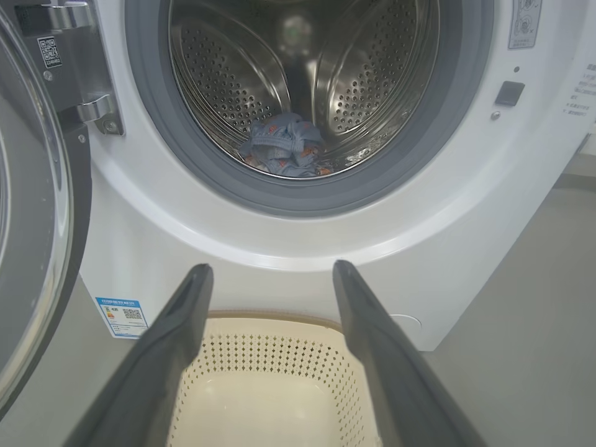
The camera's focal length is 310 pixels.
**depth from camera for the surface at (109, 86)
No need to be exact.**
The camera is 26 cm from the surface at (109, 86).

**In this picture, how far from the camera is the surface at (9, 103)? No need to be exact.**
17 cm, roughly.

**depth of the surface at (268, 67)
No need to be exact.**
That's 56 cm.

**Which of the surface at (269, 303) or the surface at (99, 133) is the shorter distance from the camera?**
Looks like the surface at (99, 133).

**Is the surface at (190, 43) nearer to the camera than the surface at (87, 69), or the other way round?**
The surface at (87, 69) is closer.

